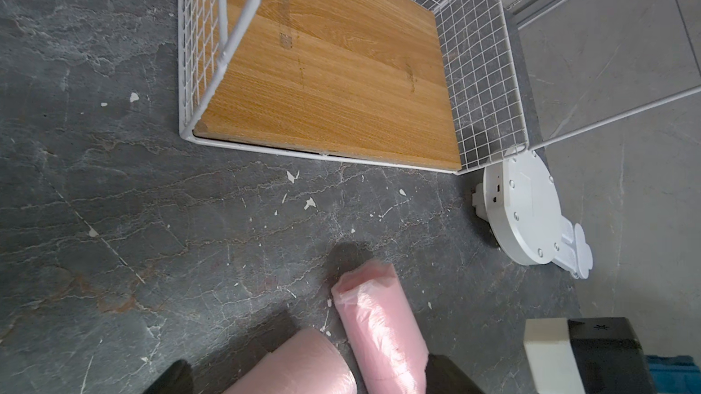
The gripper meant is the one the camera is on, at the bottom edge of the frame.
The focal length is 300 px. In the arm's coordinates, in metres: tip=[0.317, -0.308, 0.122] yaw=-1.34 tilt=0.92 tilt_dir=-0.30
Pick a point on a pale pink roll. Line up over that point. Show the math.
Pale pink roll: pixel (388, 346)
Going straight down, the gripper lands at: (213, 344)
Offset right in the image ≈ 0.102 m
Offset up in the image ≈ -0.003 m
Image right, in the arm's axes = (cos(yaw), sin(yaw)) = (cos(-1.34), sin(-1.34)) = (0.229, -0.973)
Image up, in the arm's axes = (-sin(yaw), cos(yaw)) = (0.973, 0.229)
Move = offset right * image right + offset up * image up = 0.102 * (0.229, -0.973) + (-0.003) * (0.973, 0.229) = (0.020, -0.100) m
New position = tip + move = (0.317, -0.308) + (0.020, -0.100) = (0.337, -0.408) m
Distance to move = sqrt(0.020^2 + (-0.100)^2) = 0.102 m
Lined up to begin with (within 0.02 m)? 0.102 >= 0.02, so no
